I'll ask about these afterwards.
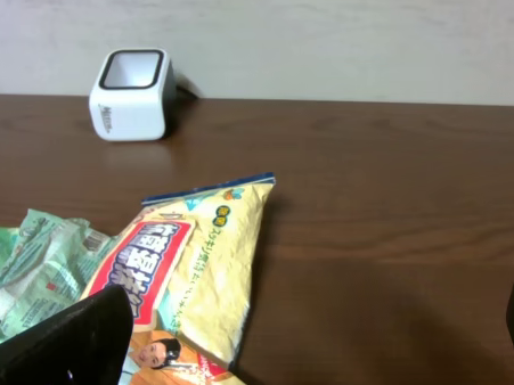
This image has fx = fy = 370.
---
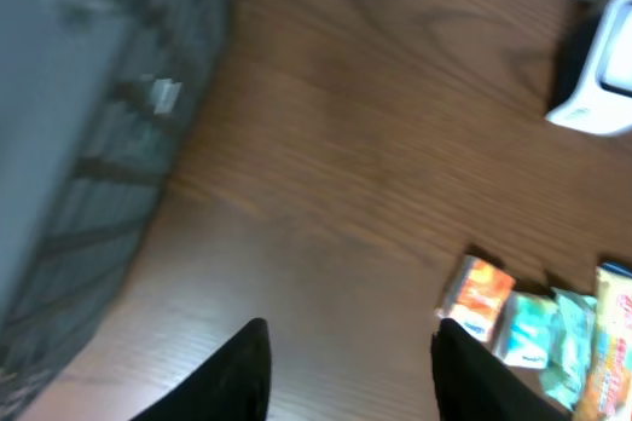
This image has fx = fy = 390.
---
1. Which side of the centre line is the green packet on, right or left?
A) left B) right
B
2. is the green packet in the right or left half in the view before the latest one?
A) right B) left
B
